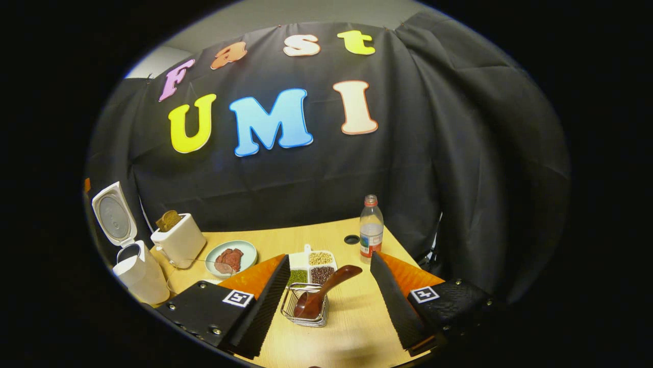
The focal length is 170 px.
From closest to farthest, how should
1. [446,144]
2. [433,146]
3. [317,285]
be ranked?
[317,285]
[446,144]
[433,146]

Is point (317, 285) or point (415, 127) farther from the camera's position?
point (415, 127)

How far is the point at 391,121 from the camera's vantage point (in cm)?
65.3

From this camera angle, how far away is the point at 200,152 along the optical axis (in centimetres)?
59.8

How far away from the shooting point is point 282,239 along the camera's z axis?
0.574m

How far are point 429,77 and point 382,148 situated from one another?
1.721 feet

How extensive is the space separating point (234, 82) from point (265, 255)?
0.867 meters

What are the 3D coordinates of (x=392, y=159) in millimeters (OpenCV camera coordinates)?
(290, -138, 693)

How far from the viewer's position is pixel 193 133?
0.556 m

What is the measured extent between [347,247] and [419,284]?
0.436m

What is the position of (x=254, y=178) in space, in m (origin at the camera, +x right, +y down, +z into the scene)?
(-0.326, -0.041, 0.683)

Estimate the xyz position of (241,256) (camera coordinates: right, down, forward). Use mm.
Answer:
(-303, 277, 475)

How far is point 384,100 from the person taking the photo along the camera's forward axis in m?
0.627

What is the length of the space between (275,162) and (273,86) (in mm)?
406

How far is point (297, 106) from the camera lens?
0.627m

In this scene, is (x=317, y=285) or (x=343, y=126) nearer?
(x=317, y=285)

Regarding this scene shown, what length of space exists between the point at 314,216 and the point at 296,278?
0.405 metres

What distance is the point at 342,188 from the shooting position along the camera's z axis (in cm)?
72.4

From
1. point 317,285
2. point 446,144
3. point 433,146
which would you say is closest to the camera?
point 317,285

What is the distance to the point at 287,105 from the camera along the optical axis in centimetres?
62.0

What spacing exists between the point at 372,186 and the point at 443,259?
0.580 metres

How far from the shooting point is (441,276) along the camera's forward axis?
581 mm

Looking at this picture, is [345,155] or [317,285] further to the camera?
[345,155]
